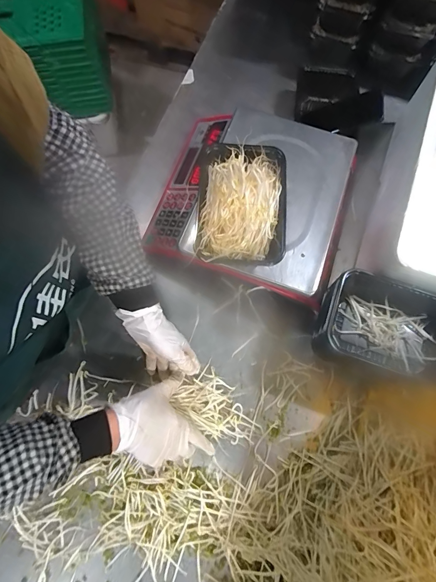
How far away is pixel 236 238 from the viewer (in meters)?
0.443

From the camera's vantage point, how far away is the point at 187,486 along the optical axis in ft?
1.721

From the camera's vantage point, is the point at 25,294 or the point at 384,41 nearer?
the point at 25,294

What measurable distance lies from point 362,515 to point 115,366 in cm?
41.1

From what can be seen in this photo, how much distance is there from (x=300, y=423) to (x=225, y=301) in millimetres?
232

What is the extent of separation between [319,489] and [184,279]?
390 millimetres

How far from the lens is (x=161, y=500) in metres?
0.523

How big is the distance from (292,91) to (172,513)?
83.3cm

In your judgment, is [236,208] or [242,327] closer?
[236,208]

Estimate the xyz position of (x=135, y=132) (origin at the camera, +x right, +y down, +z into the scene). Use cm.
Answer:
(-44.8, -88.1, 177.5)

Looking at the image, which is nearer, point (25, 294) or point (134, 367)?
point (25, 294)

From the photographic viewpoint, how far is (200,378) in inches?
22.05

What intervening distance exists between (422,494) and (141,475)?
387mm

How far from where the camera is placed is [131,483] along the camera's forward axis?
1.744 ft

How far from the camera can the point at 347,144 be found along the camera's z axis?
55.1 cm

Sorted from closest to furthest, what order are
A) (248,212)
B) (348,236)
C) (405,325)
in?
(248,212)
(405,325)
(348,236)

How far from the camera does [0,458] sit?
0.360m

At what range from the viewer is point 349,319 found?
500 millimetres

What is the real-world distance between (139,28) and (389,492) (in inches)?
85.87

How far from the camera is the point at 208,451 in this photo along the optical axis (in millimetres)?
525

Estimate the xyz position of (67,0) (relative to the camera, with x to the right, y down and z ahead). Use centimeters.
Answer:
(-53.9, -105.0, 112.7)

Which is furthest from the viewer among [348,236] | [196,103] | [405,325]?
[196,103]

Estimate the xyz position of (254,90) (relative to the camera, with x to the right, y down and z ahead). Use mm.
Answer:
(87, -468, 732)
